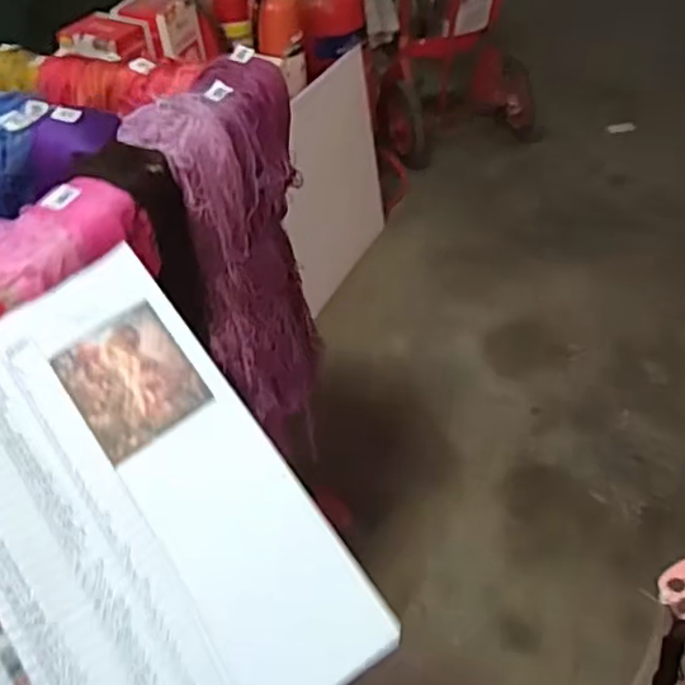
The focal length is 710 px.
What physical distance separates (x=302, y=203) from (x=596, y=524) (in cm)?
114.5

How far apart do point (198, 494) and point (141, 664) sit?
0.09 meters

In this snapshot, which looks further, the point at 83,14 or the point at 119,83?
the point at 83,14

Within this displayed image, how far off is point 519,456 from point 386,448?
350 millimetres

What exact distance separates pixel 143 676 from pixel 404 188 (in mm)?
2215

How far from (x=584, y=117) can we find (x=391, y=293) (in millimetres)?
1060

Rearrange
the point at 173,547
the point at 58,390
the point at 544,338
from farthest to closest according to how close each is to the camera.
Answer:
the point at 544,338, the point at 58,390, the point at 173,547

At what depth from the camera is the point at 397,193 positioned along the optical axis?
2411mm

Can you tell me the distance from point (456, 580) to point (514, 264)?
3.304 ft

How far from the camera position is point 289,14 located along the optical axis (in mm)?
1755

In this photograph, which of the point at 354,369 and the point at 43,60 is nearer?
the point at 43,60

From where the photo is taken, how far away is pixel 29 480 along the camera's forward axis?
40.7cm

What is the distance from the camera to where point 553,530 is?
154.0 centimetres

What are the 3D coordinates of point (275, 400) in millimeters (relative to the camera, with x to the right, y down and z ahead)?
(-91, 86, 1014)

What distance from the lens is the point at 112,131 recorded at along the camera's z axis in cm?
72.1

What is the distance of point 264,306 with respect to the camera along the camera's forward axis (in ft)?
3.02

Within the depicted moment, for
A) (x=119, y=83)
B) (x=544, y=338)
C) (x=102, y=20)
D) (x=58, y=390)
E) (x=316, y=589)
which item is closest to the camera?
(x=316, y=589)

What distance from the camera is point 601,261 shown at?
216.9 centimetres

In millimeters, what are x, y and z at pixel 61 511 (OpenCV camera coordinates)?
(-154, 95, 398)

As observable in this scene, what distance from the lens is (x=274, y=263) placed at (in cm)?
90.4

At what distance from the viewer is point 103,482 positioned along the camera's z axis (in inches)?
16.01

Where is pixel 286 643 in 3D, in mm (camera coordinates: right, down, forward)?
(-27, 149, 339)

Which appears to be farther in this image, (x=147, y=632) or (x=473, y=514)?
(x=473, y=514)
